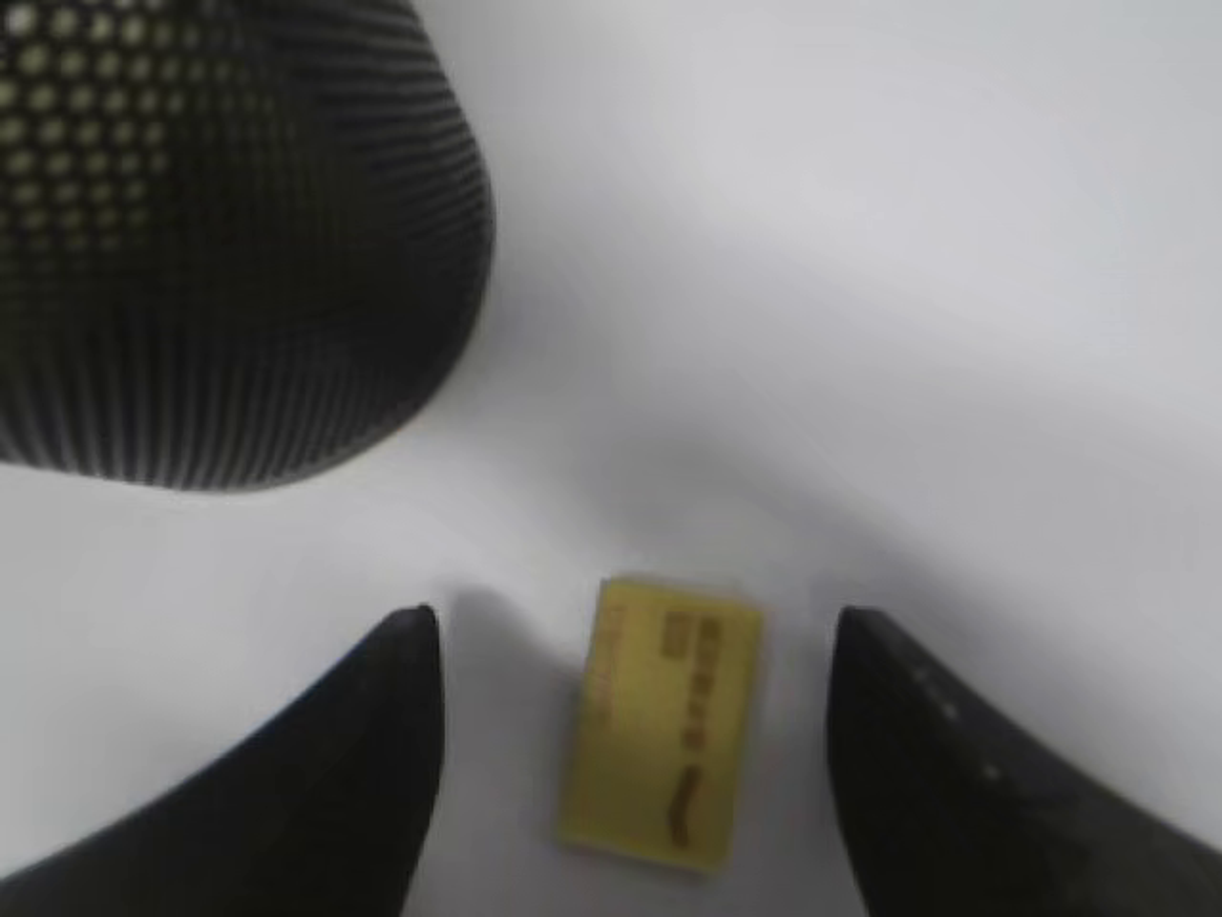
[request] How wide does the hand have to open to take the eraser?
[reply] 2.1 cm
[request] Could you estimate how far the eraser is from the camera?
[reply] 11.8 cm
